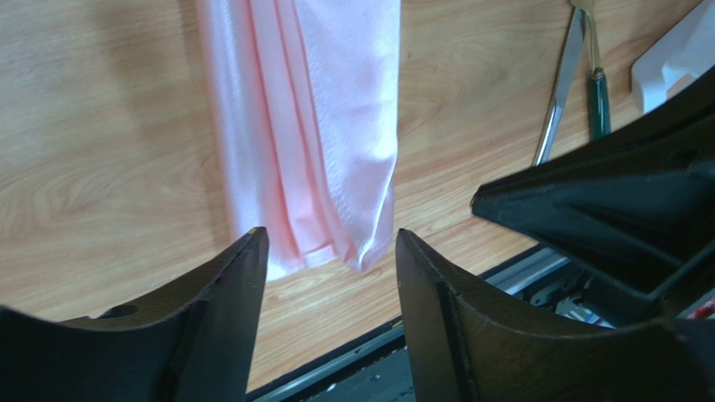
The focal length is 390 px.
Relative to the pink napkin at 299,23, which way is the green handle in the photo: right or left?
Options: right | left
right
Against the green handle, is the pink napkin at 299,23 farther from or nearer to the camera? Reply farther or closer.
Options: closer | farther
closer
